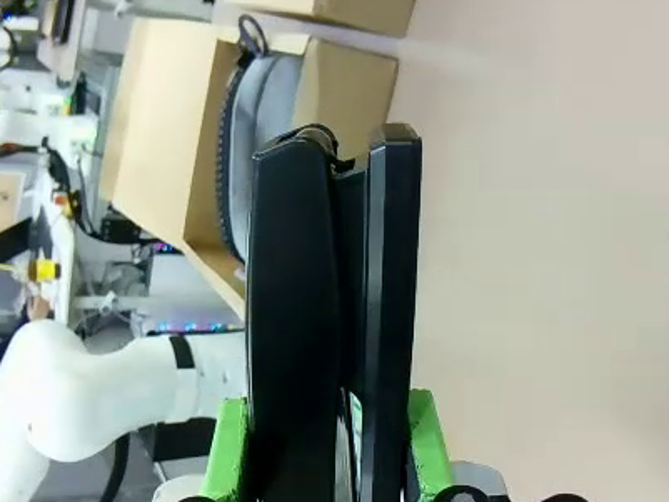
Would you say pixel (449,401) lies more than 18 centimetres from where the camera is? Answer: yes
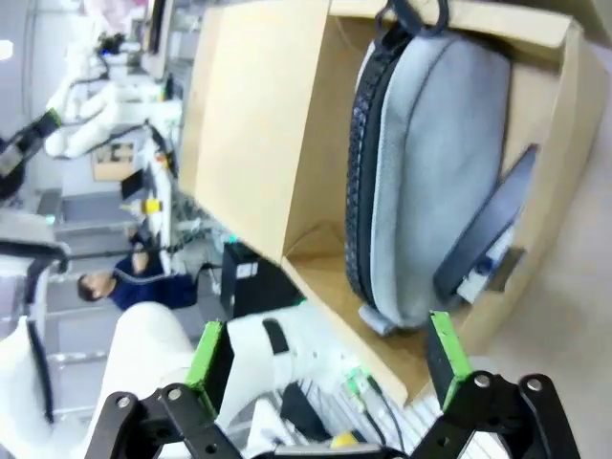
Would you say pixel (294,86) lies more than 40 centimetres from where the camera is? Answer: no
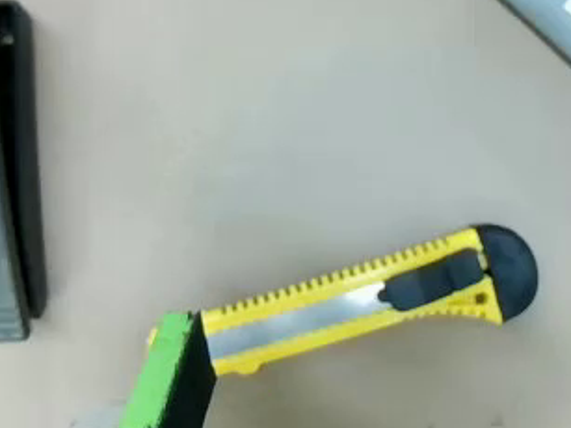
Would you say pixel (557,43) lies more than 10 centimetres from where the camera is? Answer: yes
